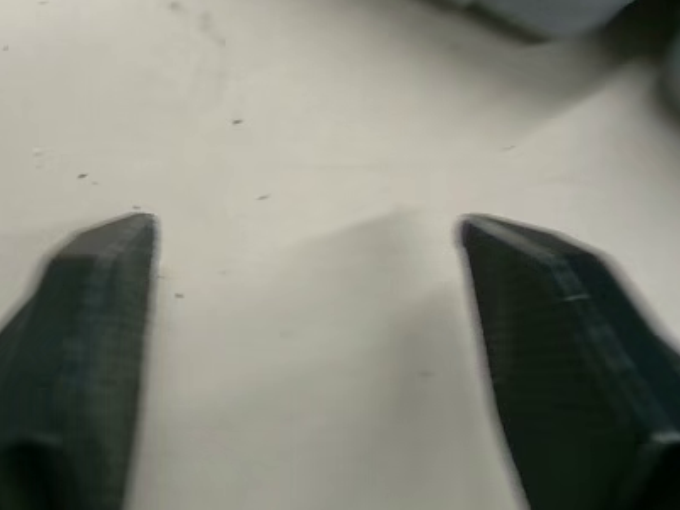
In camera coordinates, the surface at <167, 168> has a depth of 133 millimeters.
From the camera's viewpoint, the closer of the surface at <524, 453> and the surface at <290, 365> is the surface at <524, 453>.
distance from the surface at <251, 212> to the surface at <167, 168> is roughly 20 millimeters
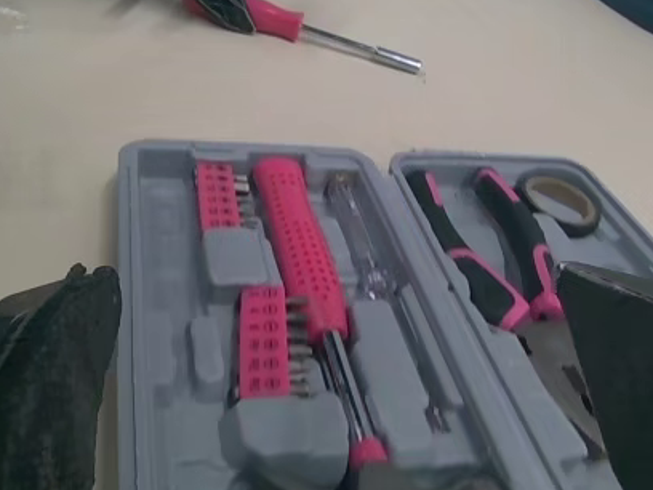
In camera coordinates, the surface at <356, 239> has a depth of 276 millimeters.
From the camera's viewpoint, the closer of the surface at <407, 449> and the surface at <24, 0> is the surface at <407, 449>.
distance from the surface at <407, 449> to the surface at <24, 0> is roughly 353 millimeters
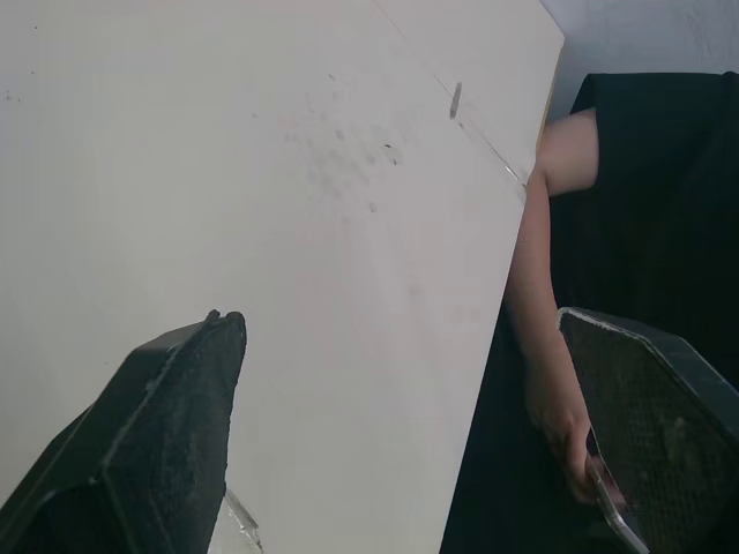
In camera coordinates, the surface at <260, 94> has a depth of 259 millimeters.
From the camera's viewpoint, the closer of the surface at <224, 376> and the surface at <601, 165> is the surface at <224, 376>.
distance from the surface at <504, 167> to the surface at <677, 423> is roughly 395 millimeters
